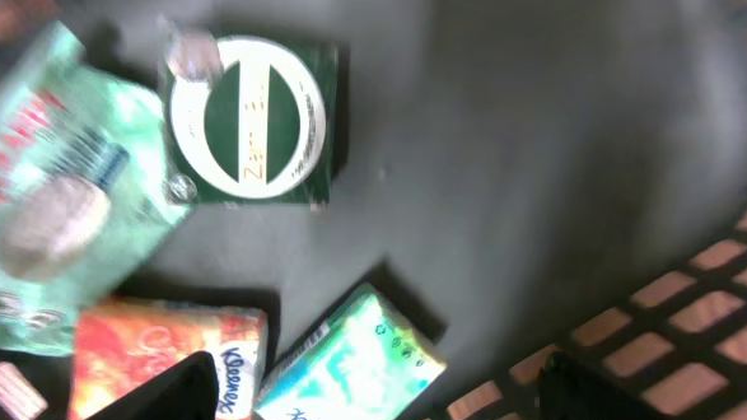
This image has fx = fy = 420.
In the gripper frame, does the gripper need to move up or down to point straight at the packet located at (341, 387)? Go down.
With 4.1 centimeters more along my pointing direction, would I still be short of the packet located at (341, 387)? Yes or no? Yes.
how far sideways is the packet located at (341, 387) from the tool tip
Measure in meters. Roughly 0.014 meters left.
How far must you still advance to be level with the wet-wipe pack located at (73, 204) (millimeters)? 68 millimeters in the pointing direction.
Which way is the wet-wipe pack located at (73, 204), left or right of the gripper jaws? Easy: left.
